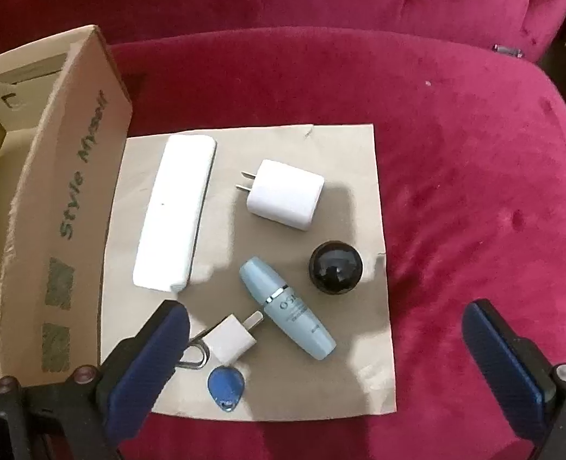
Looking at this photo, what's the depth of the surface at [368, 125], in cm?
29.4
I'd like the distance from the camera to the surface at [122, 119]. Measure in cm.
29.2
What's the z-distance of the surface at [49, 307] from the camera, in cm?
18.2
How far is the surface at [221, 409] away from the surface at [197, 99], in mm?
285
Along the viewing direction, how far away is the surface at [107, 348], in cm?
24.2
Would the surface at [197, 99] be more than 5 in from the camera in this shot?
Yep
